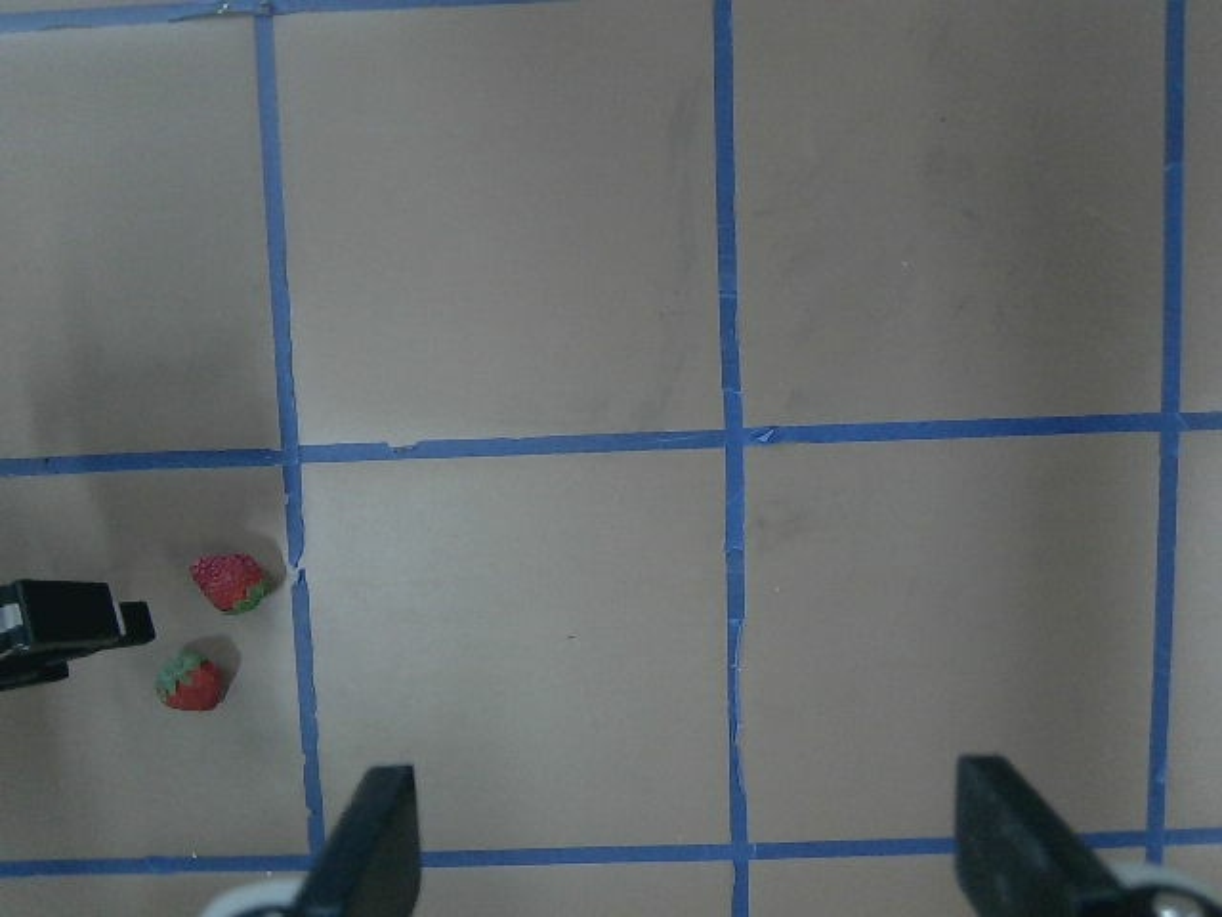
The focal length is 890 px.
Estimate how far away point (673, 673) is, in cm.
49.8
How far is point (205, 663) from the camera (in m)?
0.493
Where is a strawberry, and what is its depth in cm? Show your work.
Position in the image: (231, 581)
Opposite edges: (209, 557), (256, 604)
Size in the image = sqrt((256 - 209)^2 + (604 - 557)^2) = 66 px
Physical size ≈ 3.5 cm
Distance = focal length * physical size / size in the image = 890 * 3.5 / 66 = 47.2 cm
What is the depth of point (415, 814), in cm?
14.6
